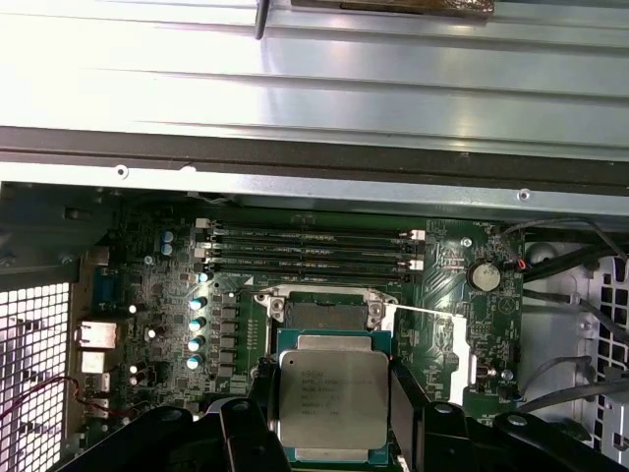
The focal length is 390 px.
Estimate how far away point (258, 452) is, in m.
0.09
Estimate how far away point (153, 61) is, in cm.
30.6
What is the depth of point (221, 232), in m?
0.28
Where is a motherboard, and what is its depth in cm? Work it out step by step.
Location: (200, 287)
Edges: (89, 318), (520, 318)
Size in pixels = 520 - 89 = 431 px
Real size ~ 30.3 cm
Distance from the camera = focal length * real size / size in pixels = 390 * 30.3 / 431 = 27.4 cm
